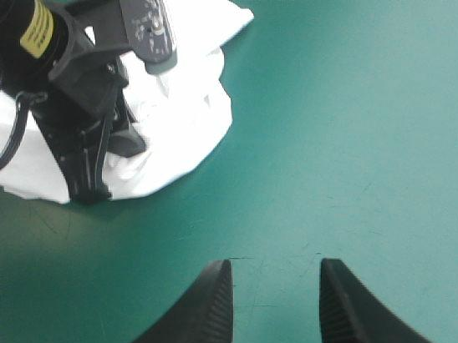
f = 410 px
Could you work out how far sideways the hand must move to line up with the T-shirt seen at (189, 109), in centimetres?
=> 7.8 cm left, roughly.
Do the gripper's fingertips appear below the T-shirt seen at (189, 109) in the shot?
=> Yes.
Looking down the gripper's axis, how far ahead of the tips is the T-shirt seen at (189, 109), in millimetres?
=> Roughly 301 mm ahead of the tips.
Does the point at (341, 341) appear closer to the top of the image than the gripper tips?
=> No.
